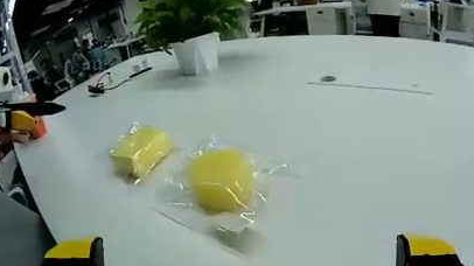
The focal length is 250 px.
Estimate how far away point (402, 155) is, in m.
0.290
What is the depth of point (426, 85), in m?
0.459
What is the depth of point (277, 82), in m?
0.615
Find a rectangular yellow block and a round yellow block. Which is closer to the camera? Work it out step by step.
Rectangular yellow block: at (140, 148), depth ~ 35.9 cm
Round yellow block: at (222, 180), depth ~ 26.2 cm
Compare the depths: 26.2 < 35.9
Answer: round yellow block
